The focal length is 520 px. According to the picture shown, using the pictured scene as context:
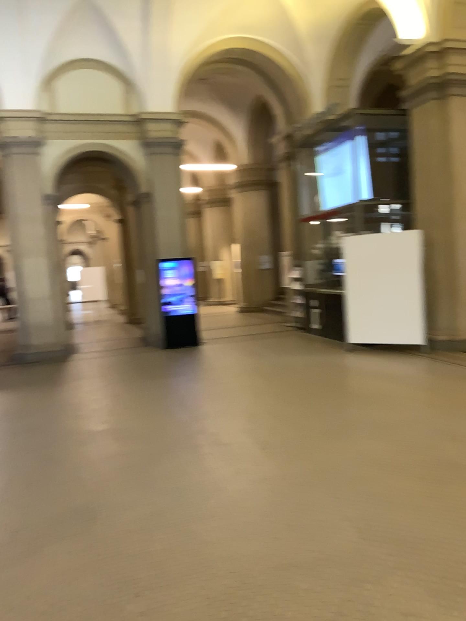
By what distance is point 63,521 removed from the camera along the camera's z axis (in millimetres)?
3369

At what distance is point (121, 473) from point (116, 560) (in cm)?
124

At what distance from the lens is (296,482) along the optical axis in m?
3.67

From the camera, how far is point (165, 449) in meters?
4.53

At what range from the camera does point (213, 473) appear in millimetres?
3945

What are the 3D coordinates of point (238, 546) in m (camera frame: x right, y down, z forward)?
(0.03, 1.36, 2.91)

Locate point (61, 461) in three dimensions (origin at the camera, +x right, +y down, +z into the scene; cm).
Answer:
(-145, 133, 441)

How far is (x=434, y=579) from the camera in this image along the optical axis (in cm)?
250

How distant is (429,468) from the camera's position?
378cm

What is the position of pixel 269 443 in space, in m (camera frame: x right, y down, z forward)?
(0.32, 1.20, 4.45)

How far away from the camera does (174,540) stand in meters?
3.01

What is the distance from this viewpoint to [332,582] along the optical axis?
2.54m

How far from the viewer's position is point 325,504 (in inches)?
131

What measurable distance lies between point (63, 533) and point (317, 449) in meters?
2.05
